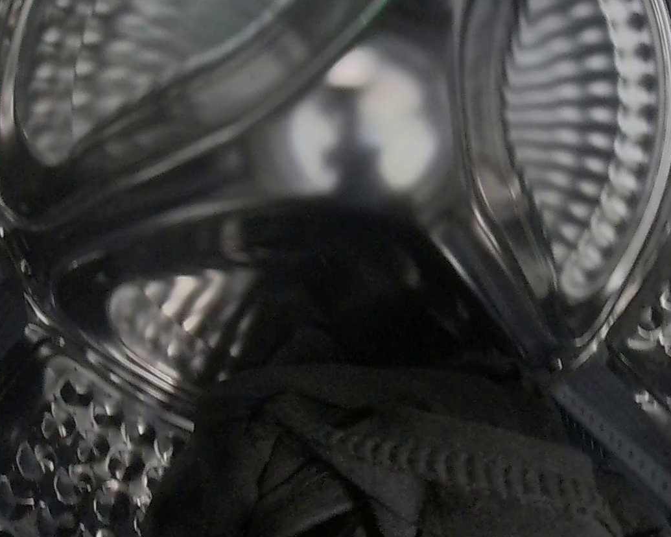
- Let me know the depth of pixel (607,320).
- The distance between the lens and pixel (607,320) is 22.7 centimeters.
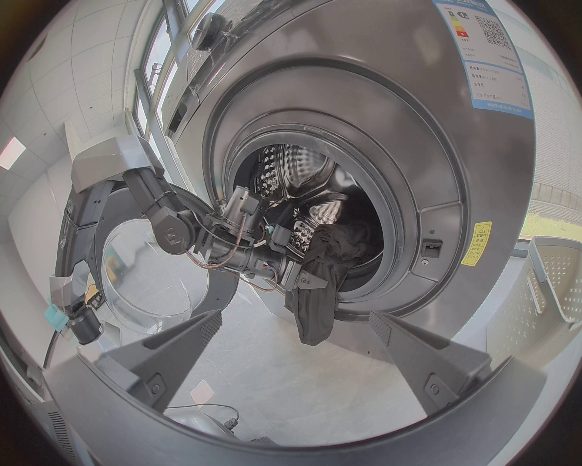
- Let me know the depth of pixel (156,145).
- The distance between the lens and pixel (156,145) is 165.0 centimeters.
